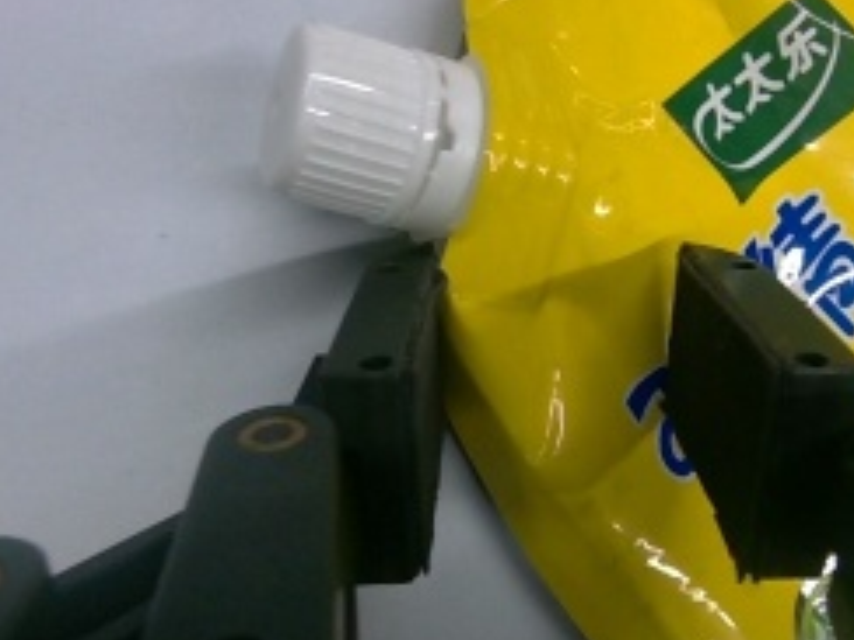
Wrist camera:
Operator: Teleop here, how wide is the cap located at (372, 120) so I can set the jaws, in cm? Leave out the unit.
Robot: 2.4
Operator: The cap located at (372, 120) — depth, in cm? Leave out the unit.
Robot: 8.3
